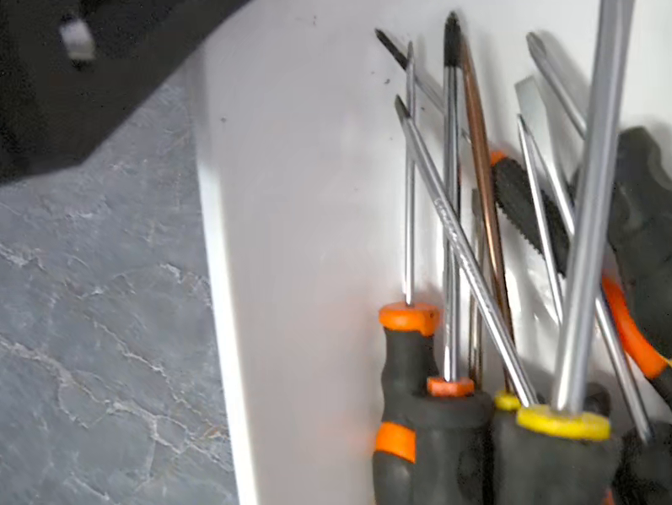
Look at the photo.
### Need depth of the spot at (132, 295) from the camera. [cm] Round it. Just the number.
31

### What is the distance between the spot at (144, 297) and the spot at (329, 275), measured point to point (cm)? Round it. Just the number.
16

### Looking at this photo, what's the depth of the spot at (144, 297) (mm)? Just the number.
308

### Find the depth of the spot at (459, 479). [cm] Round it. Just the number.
15

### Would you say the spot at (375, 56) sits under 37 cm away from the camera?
Yes

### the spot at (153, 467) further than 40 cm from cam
No

